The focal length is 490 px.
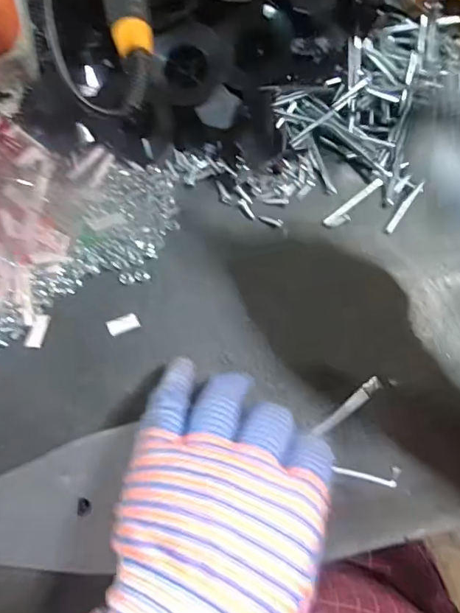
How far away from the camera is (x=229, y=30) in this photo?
283mm

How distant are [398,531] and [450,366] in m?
0.10

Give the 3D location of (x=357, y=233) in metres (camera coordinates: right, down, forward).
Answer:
(0.080, -0.045, 0.303)

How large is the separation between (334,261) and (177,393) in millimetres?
130

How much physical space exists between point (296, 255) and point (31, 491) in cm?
19.5

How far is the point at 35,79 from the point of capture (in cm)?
29.6

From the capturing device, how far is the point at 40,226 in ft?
0.91

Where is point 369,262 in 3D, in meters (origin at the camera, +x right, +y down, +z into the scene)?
(0.087, -0.027, 0.302)

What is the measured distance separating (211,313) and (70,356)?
0.08 meters

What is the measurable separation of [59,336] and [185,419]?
0.10 metres

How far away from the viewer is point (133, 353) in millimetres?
283

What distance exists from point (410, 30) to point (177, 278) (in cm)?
21.5

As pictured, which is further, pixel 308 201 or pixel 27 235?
pixel 308 201

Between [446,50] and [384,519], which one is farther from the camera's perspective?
[446,50]

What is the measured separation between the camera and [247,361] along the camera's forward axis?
286 mm

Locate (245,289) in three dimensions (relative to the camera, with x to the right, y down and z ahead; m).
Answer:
(0.009, -0.011, 0.294)

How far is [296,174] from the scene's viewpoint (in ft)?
1.01

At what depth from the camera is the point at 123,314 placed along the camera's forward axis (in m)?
0.28

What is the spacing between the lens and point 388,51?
0.31m

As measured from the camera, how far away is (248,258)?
0.974ft
